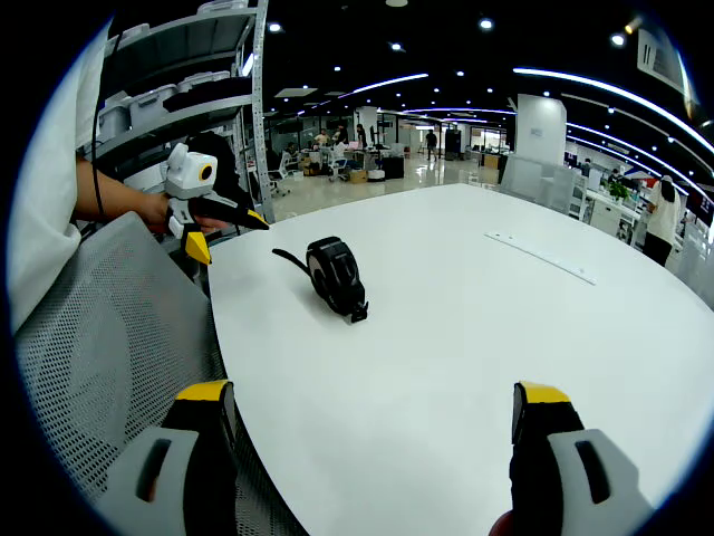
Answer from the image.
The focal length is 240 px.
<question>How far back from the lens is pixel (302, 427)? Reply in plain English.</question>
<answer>Roughly 17.4 centimetres from the viewpoint.</answer>
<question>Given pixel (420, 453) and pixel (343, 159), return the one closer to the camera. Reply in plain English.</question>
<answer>Should be pixel (420, 453).</answer>
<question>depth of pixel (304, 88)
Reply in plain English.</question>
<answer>The camera is 401.6 centimetres from pixel (304, 88).</answer>
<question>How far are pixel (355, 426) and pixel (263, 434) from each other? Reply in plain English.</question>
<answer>It's about 8.4 centimetres.</answer>
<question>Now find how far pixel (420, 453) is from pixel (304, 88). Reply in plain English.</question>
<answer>It's about 601.1 centimetres.</answer>
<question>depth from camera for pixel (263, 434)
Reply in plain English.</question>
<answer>Close to 16.2 centimetres.</answer>
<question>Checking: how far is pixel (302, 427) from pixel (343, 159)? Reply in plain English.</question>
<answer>Around 505.1 centimetres.</answer>
